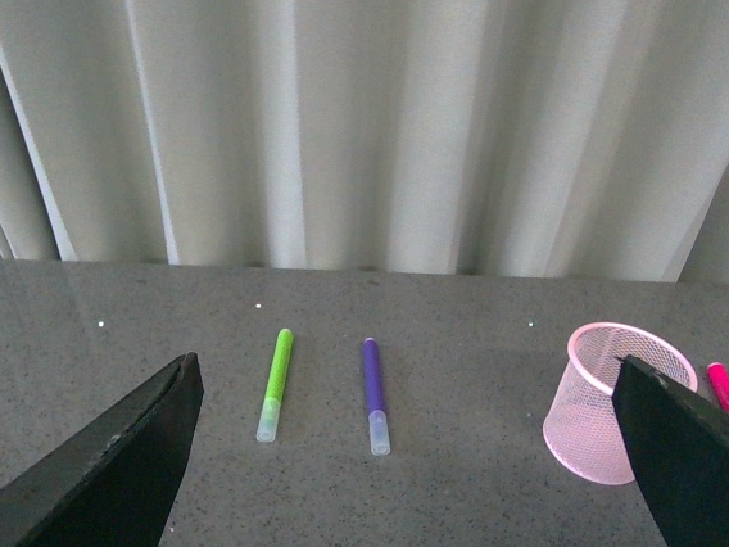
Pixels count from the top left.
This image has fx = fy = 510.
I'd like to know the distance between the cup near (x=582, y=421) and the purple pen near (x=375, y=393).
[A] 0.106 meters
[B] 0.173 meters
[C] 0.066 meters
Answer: B
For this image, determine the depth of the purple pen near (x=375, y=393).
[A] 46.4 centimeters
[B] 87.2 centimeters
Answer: A
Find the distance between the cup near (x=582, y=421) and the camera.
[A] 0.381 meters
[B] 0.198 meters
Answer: A
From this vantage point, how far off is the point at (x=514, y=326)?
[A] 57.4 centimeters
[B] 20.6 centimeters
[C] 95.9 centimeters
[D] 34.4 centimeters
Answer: A
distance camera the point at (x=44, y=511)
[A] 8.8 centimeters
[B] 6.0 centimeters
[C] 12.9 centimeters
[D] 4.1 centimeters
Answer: B
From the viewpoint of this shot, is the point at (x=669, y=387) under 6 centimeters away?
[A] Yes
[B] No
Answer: B
